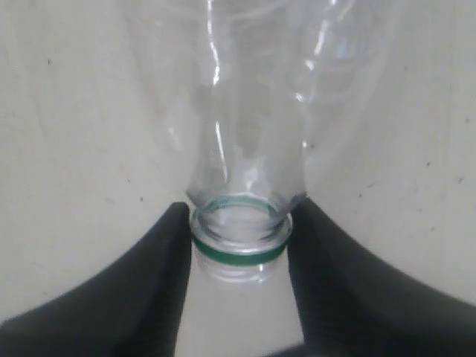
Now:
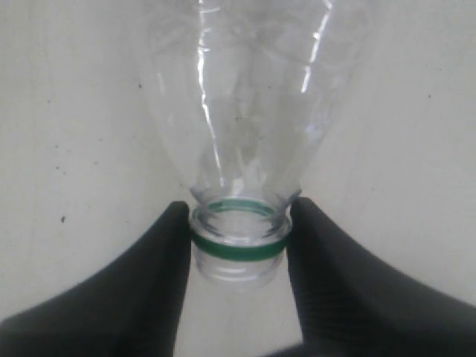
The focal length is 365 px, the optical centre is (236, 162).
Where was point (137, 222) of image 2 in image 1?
hidden
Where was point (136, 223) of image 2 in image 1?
hidden
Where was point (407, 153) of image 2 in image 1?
out of view
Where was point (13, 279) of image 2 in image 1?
[212, 343]
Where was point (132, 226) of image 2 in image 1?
hidden
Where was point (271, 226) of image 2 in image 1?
moved
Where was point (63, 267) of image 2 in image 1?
[258, 329]
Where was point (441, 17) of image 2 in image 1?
out of view
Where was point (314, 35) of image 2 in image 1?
out of view
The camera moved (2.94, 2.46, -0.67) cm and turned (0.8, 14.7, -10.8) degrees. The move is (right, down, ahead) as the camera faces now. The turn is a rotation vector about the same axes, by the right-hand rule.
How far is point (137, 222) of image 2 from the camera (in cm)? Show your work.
In image 1: hidden, so can't triangulate
Depth: about 14.8 cm
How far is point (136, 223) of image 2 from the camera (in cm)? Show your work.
In image 1: hidden, so can't triangulate
Depth: about 14.9 cm
